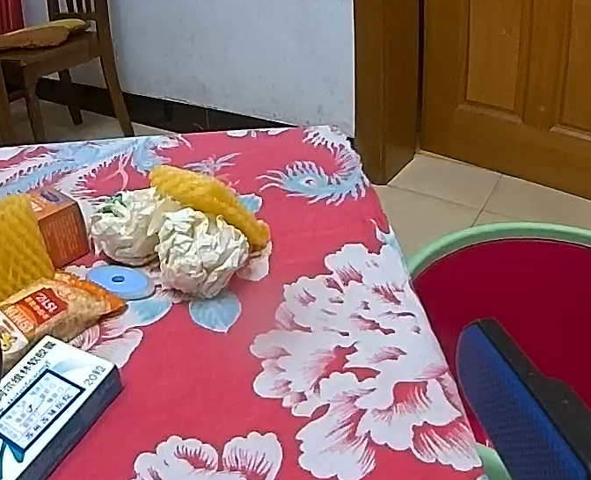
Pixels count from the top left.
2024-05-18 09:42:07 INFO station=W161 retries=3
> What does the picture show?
It shows a table with a red floral cloth holding crumpled paper, yellow textured items, a snack packet and boxes, next to a green-rimmed red surface.
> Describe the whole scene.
A table covered with a red floral cloth holds crumpled paper balls, yellow textured pieces, a packaged snack, a blue disc and a couple of boxes. To the right is a red round surface with a green rim, with a dark gripper finger in front of it. Behind are a wooden chair, a pale wall, a tiled floor and a wooden door.
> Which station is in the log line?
The station is W161.
> camera to the white medicine box at pixel (46,409) distance pls
Answer in a sentence.
The camera is 23.3 centimetres from the white medicine box at pixel (46,409).
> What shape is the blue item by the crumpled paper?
It is a flat, round disc.
